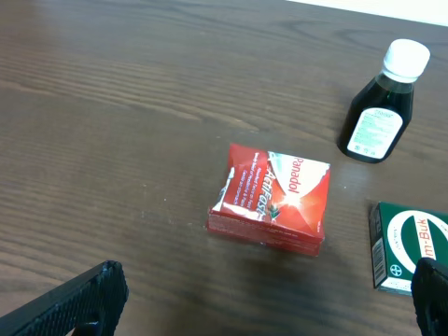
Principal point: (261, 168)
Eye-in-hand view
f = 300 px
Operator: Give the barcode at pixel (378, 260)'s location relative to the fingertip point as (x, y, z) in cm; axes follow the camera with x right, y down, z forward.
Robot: (8.6, 3.4, 12.5)
